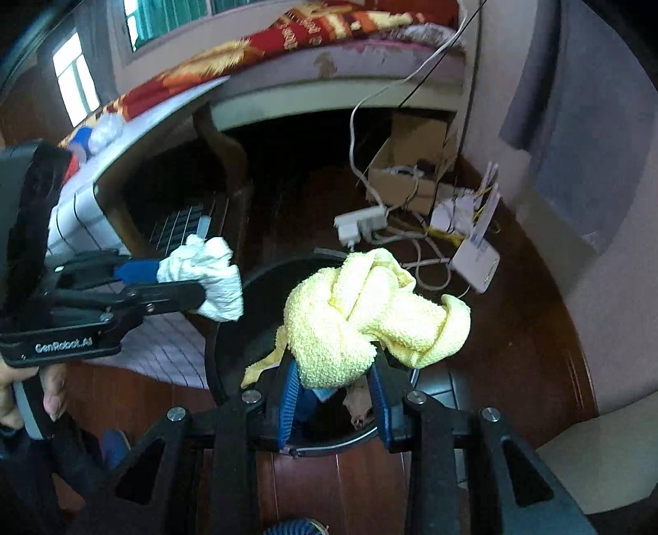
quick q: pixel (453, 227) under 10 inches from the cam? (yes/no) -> no
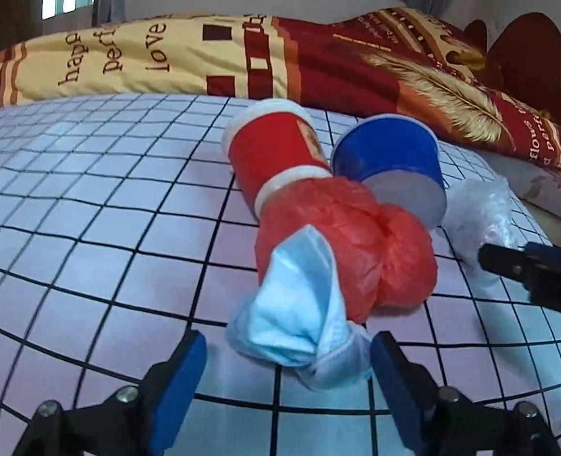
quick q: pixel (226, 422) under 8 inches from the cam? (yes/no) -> yes
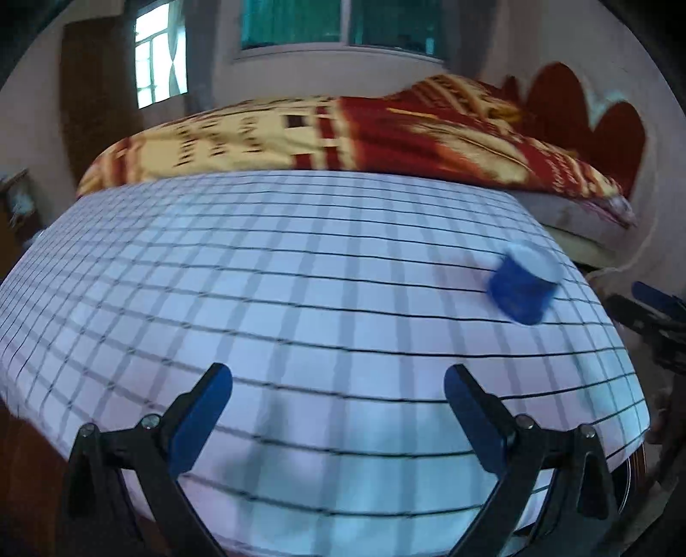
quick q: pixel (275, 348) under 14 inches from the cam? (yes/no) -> yes
